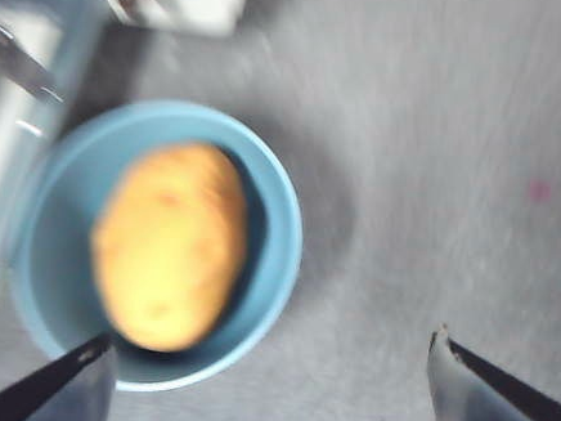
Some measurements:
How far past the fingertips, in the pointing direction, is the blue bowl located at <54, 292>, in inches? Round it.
5 inches
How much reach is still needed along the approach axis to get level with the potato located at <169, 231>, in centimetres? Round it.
11 centimetres
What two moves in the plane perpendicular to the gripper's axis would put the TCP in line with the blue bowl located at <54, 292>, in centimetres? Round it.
10 centimetres to the left; 4 centimetres down
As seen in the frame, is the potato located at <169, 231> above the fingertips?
yes
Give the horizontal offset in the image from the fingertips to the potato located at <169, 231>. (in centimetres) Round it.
4 centimetres to the left
